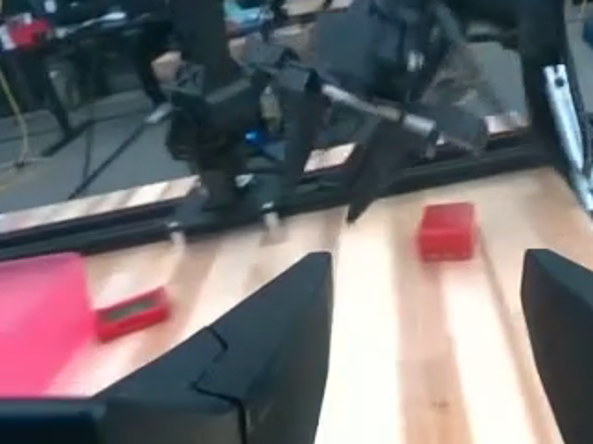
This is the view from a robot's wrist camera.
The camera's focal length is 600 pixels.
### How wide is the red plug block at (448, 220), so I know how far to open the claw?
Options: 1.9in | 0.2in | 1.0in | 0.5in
1.9in

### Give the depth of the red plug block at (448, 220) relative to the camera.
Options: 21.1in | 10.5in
21.1in

